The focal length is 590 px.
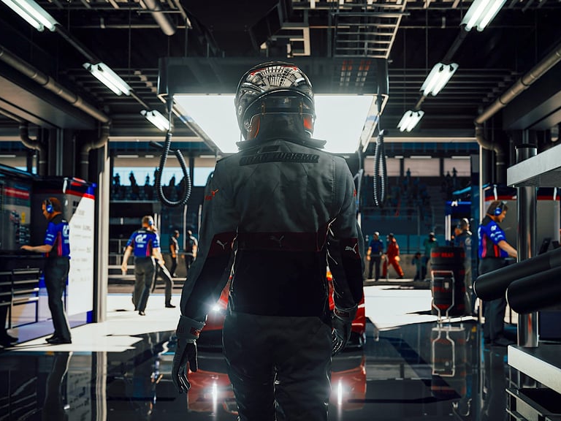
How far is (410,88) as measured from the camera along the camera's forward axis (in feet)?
31.0

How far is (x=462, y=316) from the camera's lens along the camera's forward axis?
33.5 ft

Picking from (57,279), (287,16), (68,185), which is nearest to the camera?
(287,16)

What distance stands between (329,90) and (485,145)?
219 inches

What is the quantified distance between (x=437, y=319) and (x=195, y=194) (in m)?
26.3

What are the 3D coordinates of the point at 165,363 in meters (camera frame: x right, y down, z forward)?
(-1.15, 1.52, 5.91)

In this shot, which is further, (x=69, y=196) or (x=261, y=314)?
(x=69, y=196)

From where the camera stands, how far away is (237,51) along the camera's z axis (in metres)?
5.26

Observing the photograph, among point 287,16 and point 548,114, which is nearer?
point 287,16

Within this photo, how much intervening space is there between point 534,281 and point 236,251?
165cm

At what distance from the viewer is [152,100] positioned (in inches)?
405

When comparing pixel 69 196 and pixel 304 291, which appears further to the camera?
pixel 69 196

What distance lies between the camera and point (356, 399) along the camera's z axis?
4.38 meters

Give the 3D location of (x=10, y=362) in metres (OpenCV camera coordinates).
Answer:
(-2.77, 1.56, 6.14)

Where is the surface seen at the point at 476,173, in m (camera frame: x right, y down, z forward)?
(3.98, -0.75, 11.86)

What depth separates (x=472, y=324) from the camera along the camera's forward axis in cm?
940

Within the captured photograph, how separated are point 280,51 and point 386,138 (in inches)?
169

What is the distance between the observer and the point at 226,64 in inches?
202

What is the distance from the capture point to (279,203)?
217 centimetres

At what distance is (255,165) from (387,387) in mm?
3171

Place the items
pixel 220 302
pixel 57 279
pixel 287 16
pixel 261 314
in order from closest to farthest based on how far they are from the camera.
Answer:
pixel 261 314 → pixel 220 302 → pixel 287 16 → pixel 57 279

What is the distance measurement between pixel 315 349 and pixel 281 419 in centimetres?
28

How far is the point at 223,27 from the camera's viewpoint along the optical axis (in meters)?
4.80
